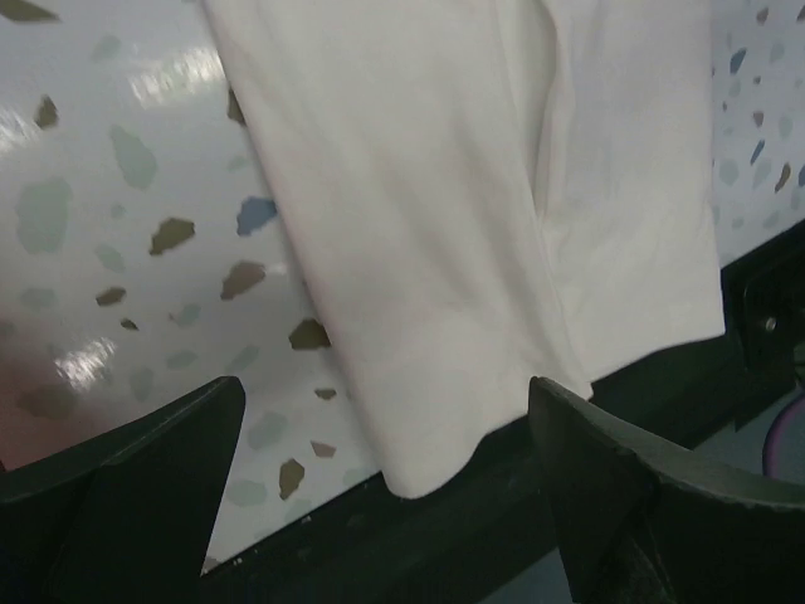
* **lateral gap to the cloth near x=459, y=220 (m):** right 0.03
* **the cloth near x=459, y=220 distance from viewpoint (m):** 0.23
